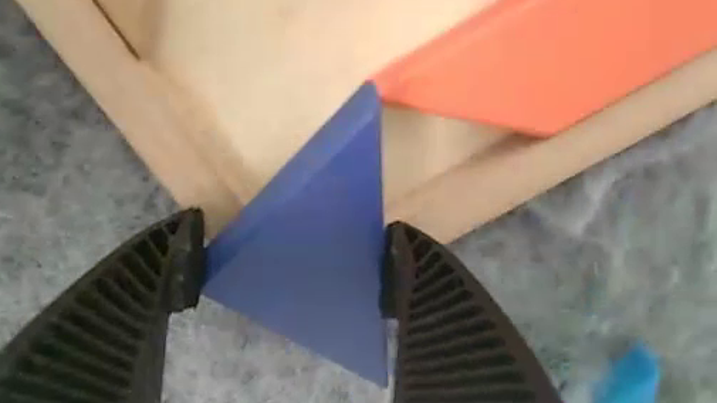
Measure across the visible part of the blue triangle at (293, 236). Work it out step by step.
True size ≈ 3.1 cm
Edges: (215, 238), (384, 234)
Size in pixels = √((384 − 215)² + (238 − 234)²) = 169 px
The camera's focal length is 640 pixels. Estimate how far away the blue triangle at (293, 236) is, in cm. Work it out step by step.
Depth = focal length × true size ÷ size in pixels = 640 × 3.1 ÷ 169 = 11.7 cm
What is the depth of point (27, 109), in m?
0.12
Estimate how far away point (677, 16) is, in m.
0.11
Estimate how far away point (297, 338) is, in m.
0.12
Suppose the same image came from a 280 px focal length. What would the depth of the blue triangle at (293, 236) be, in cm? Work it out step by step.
Depth = focal length × true size ÷ size in pixels = 280 × 3.1 ÷ 169 = 5.1 cm
